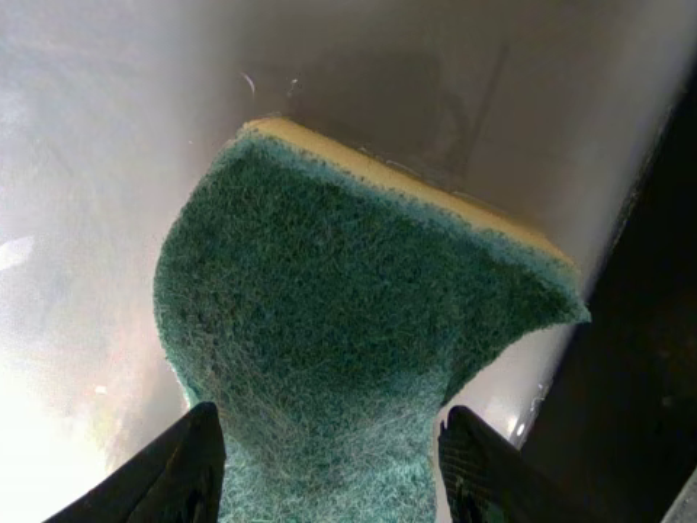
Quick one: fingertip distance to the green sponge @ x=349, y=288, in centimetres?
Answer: Around 3.3 centimetres
